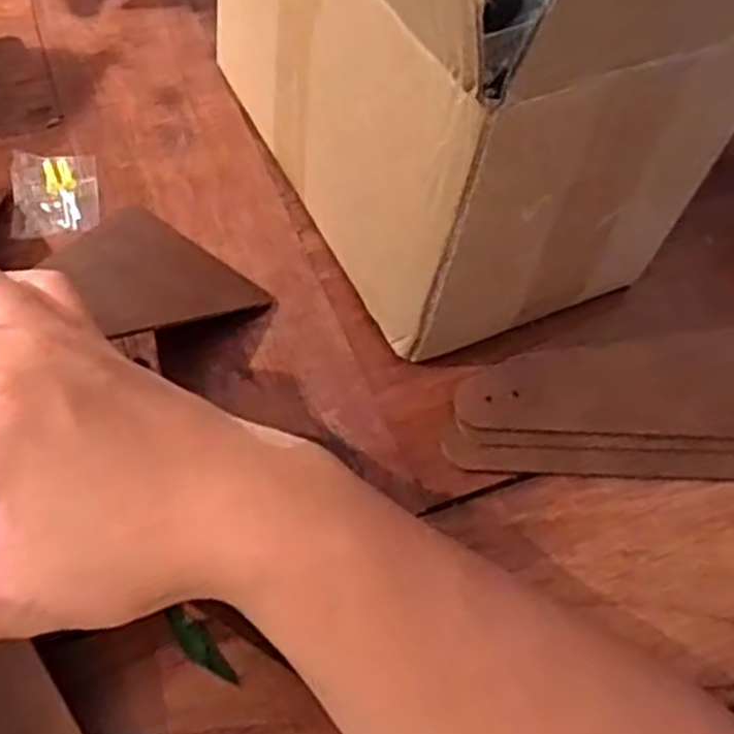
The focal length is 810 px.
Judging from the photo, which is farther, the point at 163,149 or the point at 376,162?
the point at 163,149

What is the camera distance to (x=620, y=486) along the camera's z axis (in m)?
0.415

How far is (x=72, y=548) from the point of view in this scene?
0.806ft

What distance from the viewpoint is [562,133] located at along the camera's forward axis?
0.313 metres

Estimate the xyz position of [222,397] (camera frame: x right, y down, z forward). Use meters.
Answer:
(-0.072, 0.013, 0.404)

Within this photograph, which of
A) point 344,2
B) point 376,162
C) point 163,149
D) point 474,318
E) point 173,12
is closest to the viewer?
point 344,2

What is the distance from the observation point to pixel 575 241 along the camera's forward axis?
38.9 cm

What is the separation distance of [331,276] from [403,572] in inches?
8.00

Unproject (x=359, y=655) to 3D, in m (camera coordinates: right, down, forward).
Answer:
(-0.004, 0.083, 0.269)

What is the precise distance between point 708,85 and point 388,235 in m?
0.144

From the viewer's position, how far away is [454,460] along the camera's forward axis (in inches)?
16.05

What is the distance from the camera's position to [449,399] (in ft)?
1.376

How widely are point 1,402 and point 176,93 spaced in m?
0.326

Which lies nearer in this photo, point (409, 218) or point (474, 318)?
point (409, 218)

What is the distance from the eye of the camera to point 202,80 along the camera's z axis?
19.88 inches

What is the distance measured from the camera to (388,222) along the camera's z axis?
369 millimetres

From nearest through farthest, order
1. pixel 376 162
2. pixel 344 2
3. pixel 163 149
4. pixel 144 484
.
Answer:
pixel 144 484
pixel 344 2
pixel 376 162
pixel 163 149

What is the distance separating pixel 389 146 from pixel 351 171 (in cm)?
4.8

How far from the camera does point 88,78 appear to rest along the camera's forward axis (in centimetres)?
49.6

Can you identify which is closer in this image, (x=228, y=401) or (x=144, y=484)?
(x=144, y=484)

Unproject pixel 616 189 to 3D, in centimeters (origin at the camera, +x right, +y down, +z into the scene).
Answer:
(10.9, -8.0, 36.5)

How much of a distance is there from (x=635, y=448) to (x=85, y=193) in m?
0.320

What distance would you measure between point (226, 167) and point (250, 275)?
7.9cm
